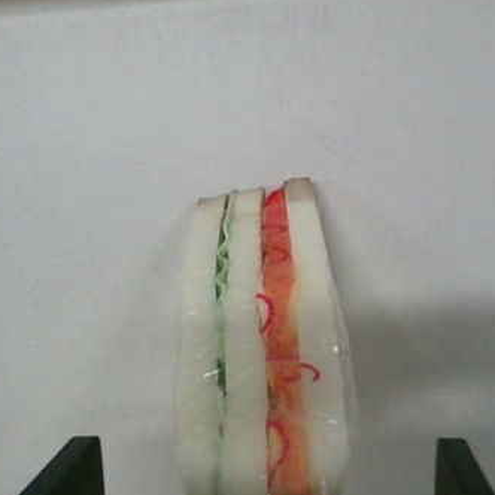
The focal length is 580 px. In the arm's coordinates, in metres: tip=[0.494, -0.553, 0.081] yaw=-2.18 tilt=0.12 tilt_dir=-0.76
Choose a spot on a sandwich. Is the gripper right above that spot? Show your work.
Sandwich: at (260, 389)
Going straight down, the gripper lands at: (274, 447)
Gap right in the picture ≈ -0.003 m
Gap up in the picture ≈ 0.017 m
Picture right, in the arm's axes = (cos(yaw), sin(yaw)) = (cos(-2.18), sin(-2.18)) = (-0.572, -0.820)
Picture up, in the arm's axes = (-sin(yaw), cos(yaw)) = (0.820, -0.572)
Move = gap right · picture right + gap up · picture up = -0.003 · (-0.572, -0.820) + 0.017 · (0.820, -0.572) = (0.016, -0.007) m
Goal = tip + move = (0.494, -0.553) + (0.016, -0.007) = (0.510, -0.560) m
Length of the move = √(0.016² + (-0.007)²) = 0.017 m
Lined up (within 0.02 m)? 0.017 < 0.02, so yes
